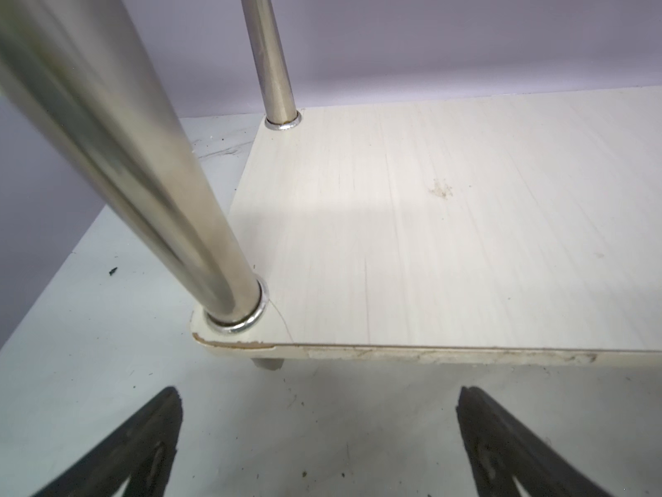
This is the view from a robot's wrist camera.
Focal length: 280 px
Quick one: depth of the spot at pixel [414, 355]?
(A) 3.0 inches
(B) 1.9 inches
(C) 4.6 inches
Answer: C
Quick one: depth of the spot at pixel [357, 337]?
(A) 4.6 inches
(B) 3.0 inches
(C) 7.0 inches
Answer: A
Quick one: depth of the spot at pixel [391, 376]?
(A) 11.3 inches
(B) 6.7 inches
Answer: B
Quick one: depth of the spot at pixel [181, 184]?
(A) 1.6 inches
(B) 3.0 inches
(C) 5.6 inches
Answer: B
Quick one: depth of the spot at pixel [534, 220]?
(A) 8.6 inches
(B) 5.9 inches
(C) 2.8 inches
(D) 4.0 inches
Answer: B
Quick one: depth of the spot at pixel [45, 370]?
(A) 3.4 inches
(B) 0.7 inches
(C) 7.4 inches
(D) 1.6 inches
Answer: C
